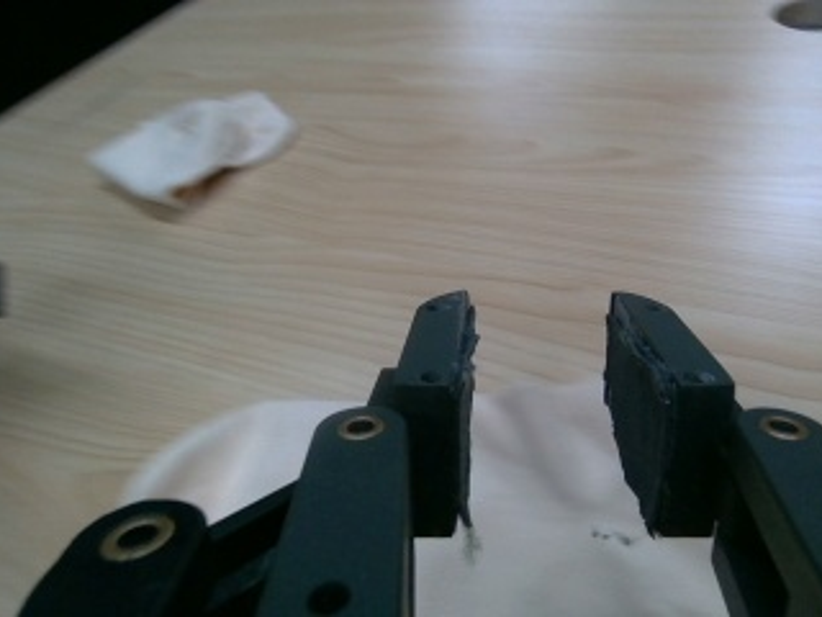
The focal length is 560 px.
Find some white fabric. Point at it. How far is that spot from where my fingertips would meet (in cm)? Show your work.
Where the fingertips would meet: pixel (538, 340), depth ≈ 11.2 cm
White fabric: pixel (214, 134), depth ≈ 30.8 cm
Forward = object depth - fingertip depth = 30.8 - 11.2 = 19.6 cm
Right of the fingertips ≈ -16.4 cm
Down from the fingertips ≈ -10.2 cm
Distance = √(forward² + right² + down²) = √(19.6² + (-16.4)² + (-10.2)²) = 27.5 cm
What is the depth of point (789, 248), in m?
0.219
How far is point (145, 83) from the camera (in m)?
0.424
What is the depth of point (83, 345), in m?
0.243
